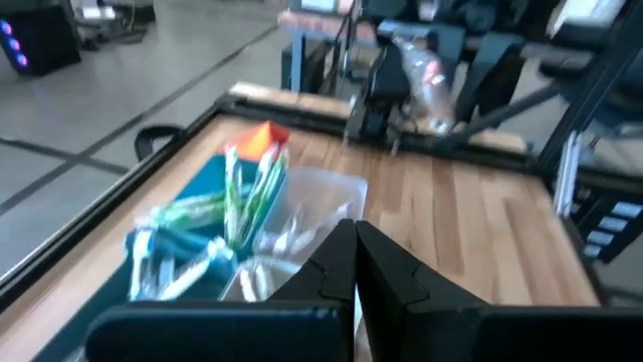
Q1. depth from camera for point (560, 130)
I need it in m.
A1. roughly 0.609 meters

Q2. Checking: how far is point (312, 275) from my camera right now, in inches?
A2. roughly 2.7 inches

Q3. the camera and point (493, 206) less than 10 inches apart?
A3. nope

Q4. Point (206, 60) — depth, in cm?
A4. roughly 335.8 centimeters

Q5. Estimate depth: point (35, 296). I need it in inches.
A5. roughly 15.2 inches

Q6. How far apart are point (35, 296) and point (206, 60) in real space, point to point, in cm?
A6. roughly 340.0 centimeters

